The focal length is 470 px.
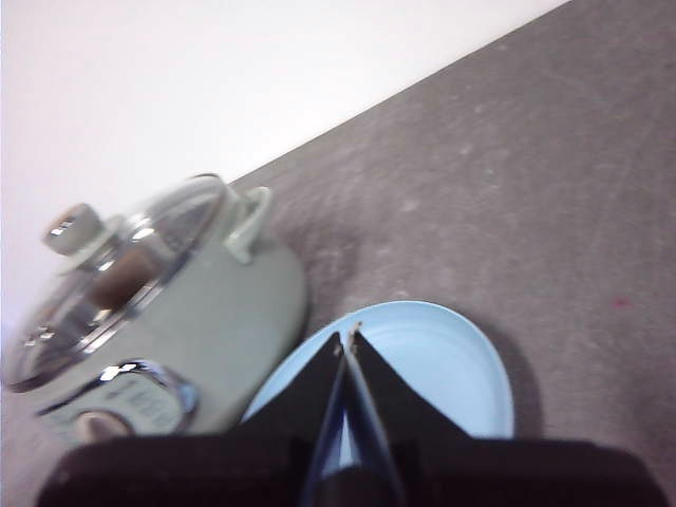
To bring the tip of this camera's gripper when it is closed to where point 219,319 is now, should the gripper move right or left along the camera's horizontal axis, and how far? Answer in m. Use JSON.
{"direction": "left", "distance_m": 0.092}

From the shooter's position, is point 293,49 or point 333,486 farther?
point 293,49

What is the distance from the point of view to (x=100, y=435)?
324 mm

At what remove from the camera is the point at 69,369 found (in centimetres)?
31.3

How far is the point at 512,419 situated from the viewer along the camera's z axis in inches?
10.44

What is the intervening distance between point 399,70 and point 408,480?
728 mm

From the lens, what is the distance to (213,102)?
0.807 metres

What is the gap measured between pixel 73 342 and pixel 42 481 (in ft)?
0.616

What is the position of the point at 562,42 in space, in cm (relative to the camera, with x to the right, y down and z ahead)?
(24.8, -24.1, 55.1)

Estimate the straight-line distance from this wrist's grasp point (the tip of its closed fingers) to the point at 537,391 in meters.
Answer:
0.181

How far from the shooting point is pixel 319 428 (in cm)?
8.2

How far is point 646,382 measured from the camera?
0.784 ft

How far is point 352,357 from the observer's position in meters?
0.112

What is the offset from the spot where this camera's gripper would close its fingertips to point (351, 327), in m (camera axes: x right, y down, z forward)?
(0.004, 0.033, 0.235)

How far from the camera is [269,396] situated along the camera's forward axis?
360mm

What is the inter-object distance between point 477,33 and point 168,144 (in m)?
0.561

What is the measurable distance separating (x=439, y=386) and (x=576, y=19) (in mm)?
504

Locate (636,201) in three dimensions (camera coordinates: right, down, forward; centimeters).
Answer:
(19.7, -3.4, 32.5)

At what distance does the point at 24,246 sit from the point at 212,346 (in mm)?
944

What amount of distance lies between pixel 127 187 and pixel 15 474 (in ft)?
1.869

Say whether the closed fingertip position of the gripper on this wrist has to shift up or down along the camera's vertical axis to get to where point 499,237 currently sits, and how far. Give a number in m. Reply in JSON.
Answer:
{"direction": "up", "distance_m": 0.038}

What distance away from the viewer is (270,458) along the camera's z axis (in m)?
0.054

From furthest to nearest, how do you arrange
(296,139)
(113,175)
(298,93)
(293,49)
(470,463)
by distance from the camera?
(113,175) → (296,139) → (298,93) → (293,49) → (470,463)

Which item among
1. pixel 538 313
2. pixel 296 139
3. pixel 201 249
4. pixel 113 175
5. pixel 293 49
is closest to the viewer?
pixel 538 313

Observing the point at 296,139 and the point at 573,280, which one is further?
the point at 296,139

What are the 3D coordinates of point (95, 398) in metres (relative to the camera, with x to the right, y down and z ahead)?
(-0.167, 0.098, 0.318)

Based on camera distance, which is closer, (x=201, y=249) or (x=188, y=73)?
(x=201, y=249)
